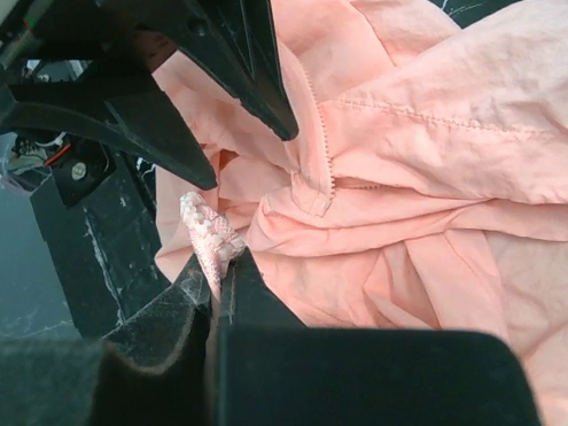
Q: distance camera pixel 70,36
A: 206mm
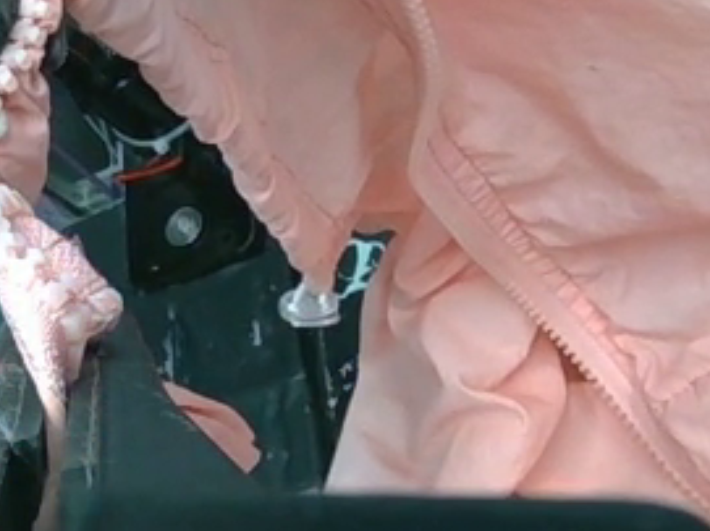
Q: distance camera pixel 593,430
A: 386mm
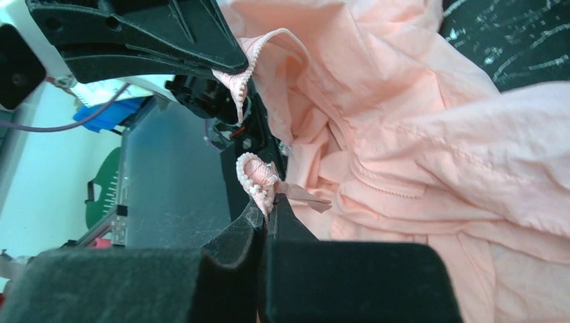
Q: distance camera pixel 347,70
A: 286mm
